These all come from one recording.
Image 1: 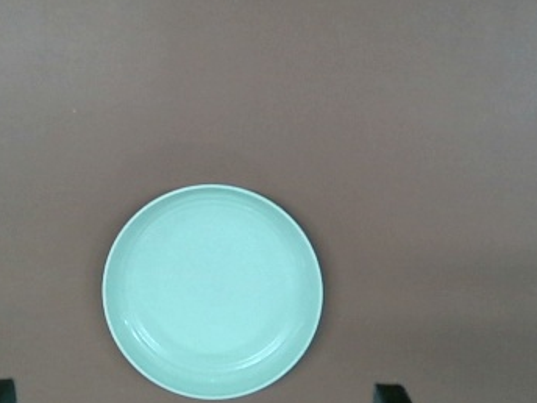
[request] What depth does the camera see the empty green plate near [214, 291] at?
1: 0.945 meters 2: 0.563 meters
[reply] 2: 0.563 meters
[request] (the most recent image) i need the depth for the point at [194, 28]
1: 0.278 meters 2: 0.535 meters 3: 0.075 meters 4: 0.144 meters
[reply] 2: 0.535 meters
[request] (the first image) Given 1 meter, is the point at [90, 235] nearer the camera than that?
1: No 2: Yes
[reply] 2: Yes
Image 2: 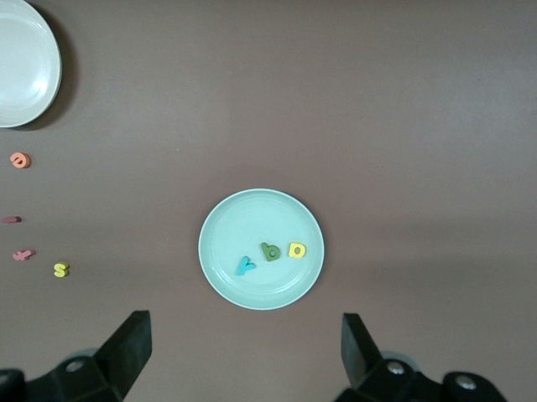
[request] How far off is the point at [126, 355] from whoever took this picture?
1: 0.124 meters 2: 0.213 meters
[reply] 1: 0.124 meters
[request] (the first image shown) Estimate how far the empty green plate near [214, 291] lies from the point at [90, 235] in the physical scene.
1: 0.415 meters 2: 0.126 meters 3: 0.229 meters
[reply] 2: 0.126 meters
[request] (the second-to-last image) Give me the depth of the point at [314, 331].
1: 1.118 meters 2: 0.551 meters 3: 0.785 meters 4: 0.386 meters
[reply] 2: 0.551 meters
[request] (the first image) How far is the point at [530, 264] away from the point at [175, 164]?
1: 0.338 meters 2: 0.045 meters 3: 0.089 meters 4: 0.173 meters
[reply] 1: 0.338 meters
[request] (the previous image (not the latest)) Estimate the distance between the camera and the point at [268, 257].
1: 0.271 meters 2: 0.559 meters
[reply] 2: 0.559 meters
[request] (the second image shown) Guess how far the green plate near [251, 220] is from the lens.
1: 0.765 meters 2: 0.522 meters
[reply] 2: 0.522 meters
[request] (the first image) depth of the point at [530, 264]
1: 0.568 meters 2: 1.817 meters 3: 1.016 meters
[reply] 1: 0.568 meters
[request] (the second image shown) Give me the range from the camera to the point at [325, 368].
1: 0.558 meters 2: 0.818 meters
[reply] 1: 0.558 meters
